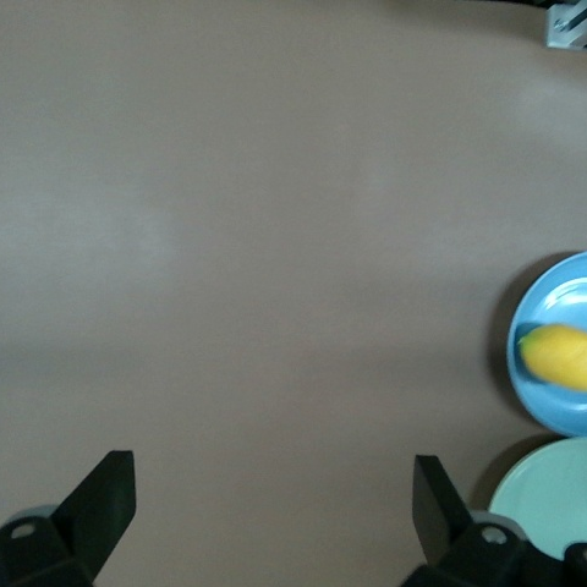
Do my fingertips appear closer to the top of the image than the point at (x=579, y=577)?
Yes
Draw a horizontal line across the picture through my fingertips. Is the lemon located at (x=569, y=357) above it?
Yes
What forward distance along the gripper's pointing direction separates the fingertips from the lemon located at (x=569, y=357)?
28cm
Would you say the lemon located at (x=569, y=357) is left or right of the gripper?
Right
